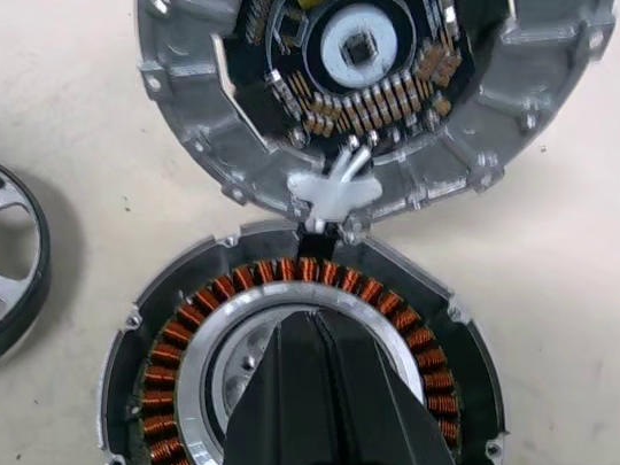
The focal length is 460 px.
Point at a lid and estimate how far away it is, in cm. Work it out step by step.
Pixel: (351, 114)
Opposite edges: (165, 118), (552, 118)
Span in the image = 552 - 165 = 387 px
Physical span ≈ 9.0 cm
Depth = focal length × physical span / span in the image = 460 × 9.0 / 387 = 10.7 cm
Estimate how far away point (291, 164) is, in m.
0.119
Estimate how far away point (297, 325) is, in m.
0.084
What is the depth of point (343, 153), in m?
0.116
